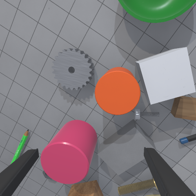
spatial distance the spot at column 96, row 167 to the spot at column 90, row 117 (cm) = 9
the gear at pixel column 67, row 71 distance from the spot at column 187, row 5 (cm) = 14
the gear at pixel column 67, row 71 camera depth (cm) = 18
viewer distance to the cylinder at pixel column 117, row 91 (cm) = 14
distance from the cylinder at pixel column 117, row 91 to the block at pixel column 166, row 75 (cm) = 5
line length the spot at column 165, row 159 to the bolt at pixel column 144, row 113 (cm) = 8
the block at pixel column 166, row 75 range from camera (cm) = 13
